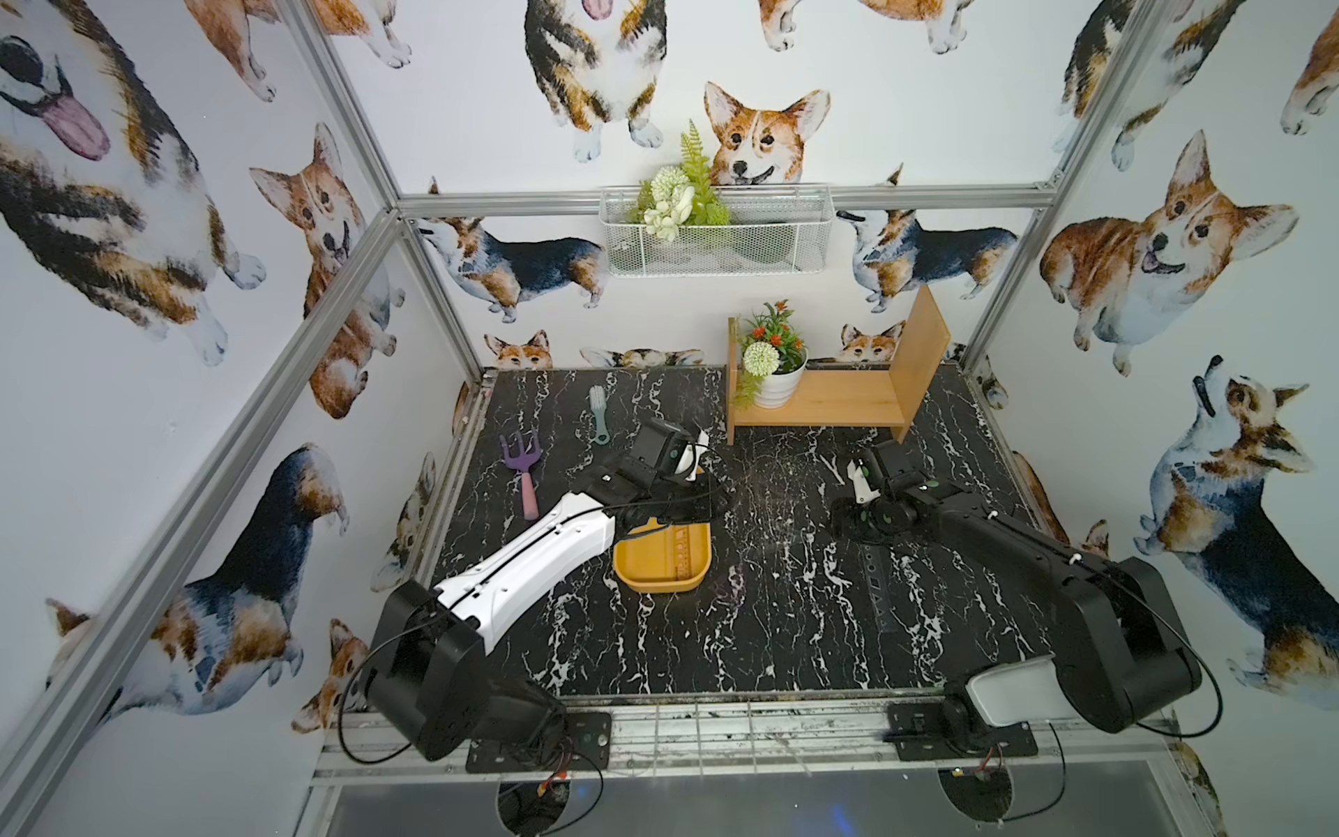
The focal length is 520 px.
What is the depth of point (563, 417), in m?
1.157
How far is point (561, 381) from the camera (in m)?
1.227
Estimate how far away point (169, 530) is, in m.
0.519
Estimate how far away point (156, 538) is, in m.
0.514
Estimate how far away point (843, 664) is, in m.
0.825
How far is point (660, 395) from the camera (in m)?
1.197
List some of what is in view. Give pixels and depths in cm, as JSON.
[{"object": "teal cleaning brush", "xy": [598, 395], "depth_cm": 118.0}, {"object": "white potted plant", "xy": [778, 388], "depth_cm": 98.8}, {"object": "green fern white flowers", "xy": [676, 198], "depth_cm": 80.3}, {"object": "wooden shelf", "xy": [826, 397], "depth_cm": 107.9}, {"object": "purple pink garden fork", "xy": [524, 457], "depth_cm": 108.1}]
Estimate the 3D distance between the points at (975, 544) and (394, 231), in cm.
103.2
